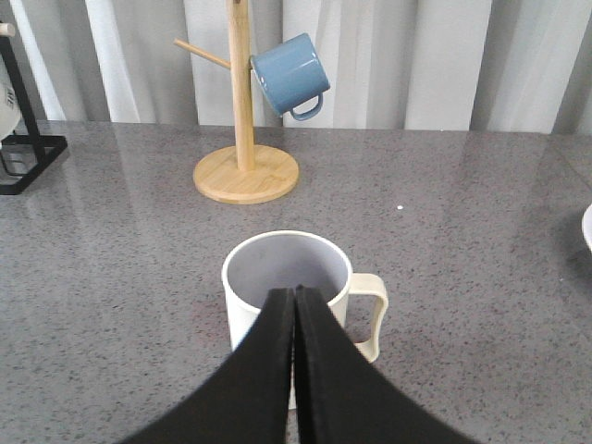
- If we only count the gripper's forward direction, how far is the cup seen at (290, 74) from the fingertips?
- I'd say 0.403 meters.
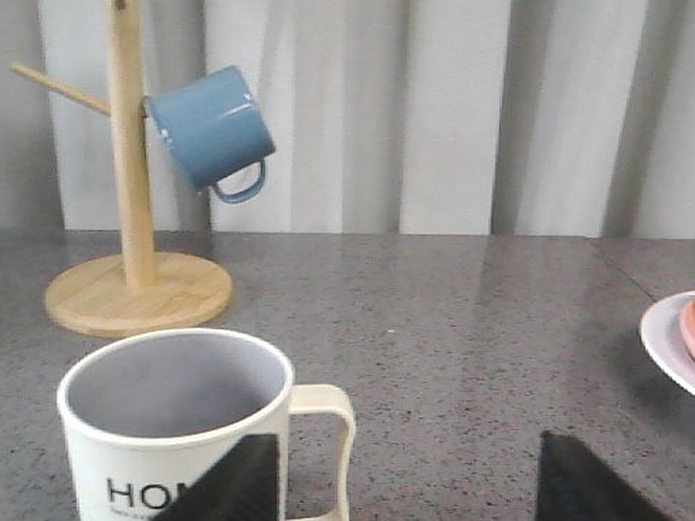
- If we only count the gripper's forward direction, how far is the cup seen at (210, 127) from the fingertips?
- I'd say 0.390 meters.
